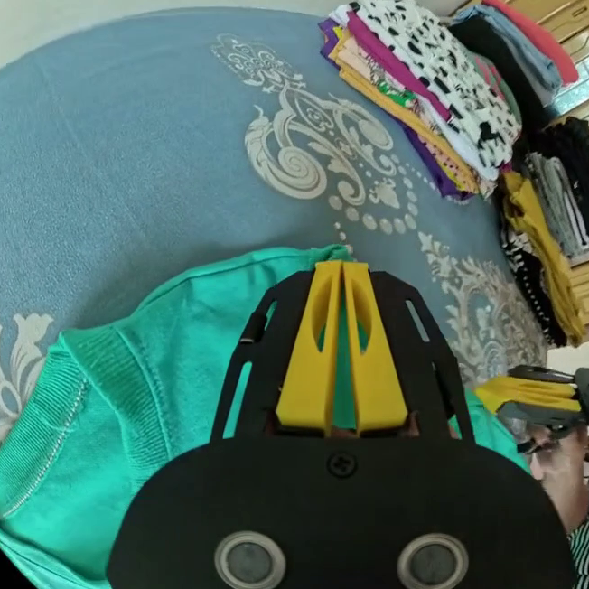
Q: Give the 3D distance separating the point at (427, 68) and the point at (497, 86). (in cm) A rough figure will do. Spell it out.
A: sixty-three centimetres
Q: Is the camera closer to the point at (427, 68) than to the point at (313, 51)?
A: yes
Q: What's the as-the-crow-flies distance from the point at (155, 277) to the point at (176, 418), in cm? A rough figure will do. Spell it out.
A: thirteen centimetres
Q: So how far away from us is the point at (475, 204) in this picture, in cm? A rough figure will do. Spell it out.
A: fifty-seven centimetres
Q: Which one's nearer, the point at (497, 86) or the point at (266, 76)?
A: the point at (266, 76)
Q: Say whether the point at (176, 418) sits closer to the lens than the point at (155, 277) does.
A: yes
